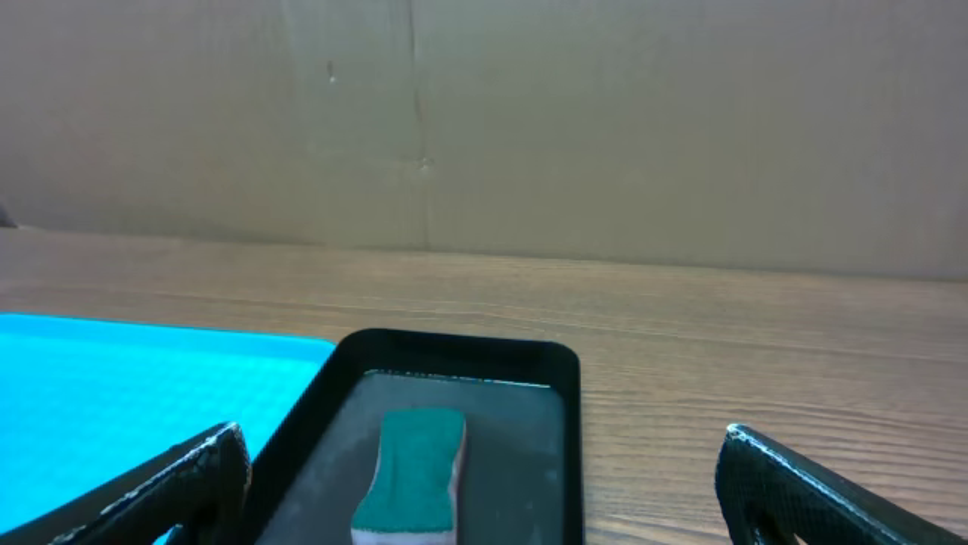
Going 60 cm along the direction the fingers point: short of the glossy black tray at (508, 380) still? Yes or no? No
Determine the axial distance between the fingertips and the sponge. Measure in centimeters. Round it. Something like 11 cm.
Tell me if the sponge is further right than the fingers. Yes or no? No
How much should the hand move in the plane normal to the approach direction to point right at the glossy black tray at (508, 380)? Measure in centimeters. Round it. Shift 2 cm right and 17 cm down.
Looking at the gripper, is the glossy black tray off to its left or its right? Right, I think.
